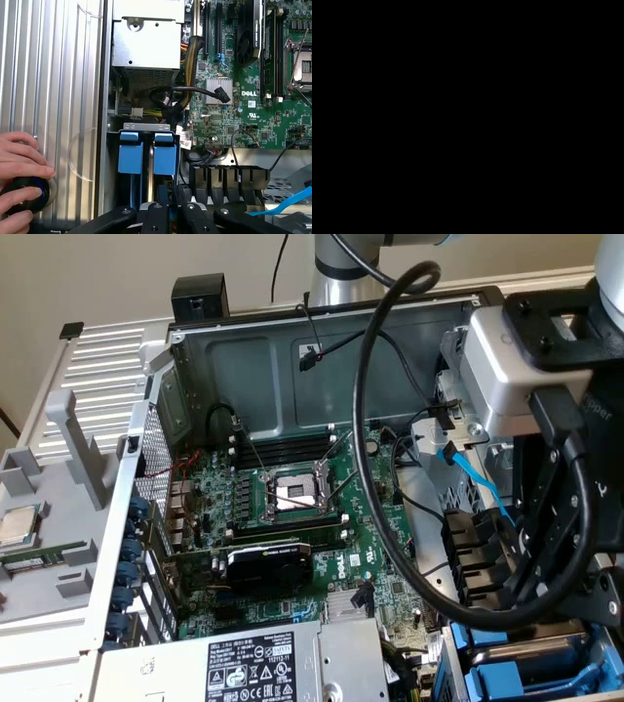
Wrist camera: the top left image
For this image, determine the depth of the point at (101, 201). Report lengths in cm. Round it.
Around 16 centimeters.
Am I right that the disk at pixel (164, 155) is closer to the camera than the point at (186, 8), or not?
yes
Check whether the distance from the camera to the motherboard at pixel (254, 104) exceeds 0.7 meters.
no
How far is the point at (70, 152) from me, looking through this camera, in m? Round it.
The depth is 0.34 meters.
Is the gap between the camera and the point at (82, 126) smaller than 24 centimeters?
no
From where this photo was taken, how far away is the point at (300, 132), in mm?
Approximately 325 millimeters.
